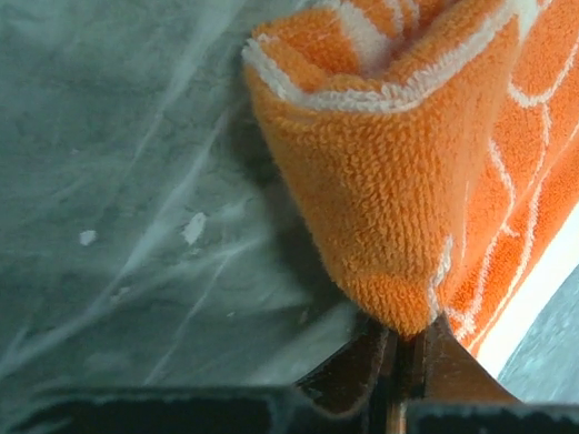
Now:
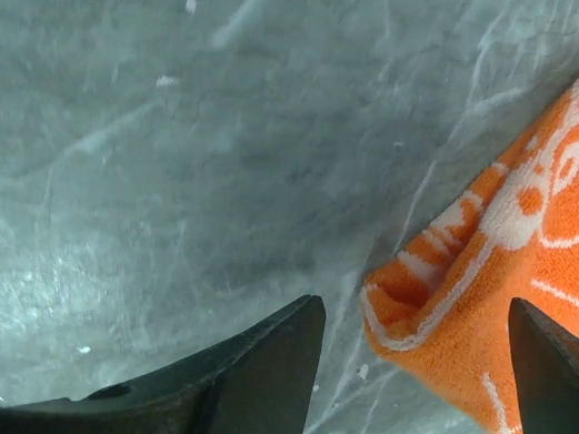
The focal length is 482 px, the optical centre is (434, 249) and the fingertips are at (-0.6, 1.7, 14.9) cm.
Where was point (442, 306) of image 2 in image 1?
[451, 58]
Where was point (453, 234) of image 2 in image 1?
out of view
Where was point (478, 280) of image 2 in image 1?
[493, 49]
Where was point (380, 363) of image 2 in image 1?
[229, 217]
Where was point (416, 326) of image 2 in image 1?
[400, 76]
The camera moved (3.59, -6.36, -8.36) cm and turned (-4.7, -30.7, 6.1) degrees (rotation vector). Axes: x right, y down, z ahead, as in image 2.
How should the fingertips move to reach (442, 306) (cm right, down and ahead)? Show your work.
Match in image 1: (451, 58)
Lens distortion: small
With the camera's turn undone = (451, 58) rotated by (4.7, 30.7, -6.1) degrees = (720, -46)
Shift in y = -46 − 306 = -352 px
Pixels from centre = -46 − 249 = -295 px
Depth = (focal length × move down − pixels from centre × move ahead) ÷ shift = (482 × (-6.36) − (-295) × (-8.36)) ÷ (-352) = (-3065.52 − 2466.2) ÷ (-352) = -5531.72 ÷ (-352) = 15.7 cm
Right of the camera = (x − centre x) × depth ÷ focal length = (442 − 434) × 15.7 ÷ 482 = 0.3 cm
Down from the camera = (y − centre y) × depth ÷ focal length = (306 − 249) × 15.7 ÷ 482 = 1.9 cm
Offset = (right, down, depth) − fingertips = (0.3, 1.9, 15.7) − (-0.6, 1.7, 14.9) = (0.9, 0.2, 0.8) cm
Between the fingers? yes
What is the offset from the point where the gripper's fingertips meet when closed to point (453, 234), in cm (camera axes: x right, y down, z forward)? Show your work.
Match in image 1: out of view, so can't triangulate
Depth by eye ≈ 17.6 cm
Right of the camera = (x − centre x) × depth ÷ focal length = (453 − 434) × 17.6 ÷ 482 = 0.7 cm
Down from the camera = (y − centre y) × depth ÷ focal length = (234 − 249) × 17.6 ÷ 482 = -0.5 cm
Offset = (right, down, depth) − fingertips = (0.7, -0.5, 17.6) − (-0.6, 1.7, 14.9) = (1.3, -2.2, 2.7) cm
Between the fingers? no
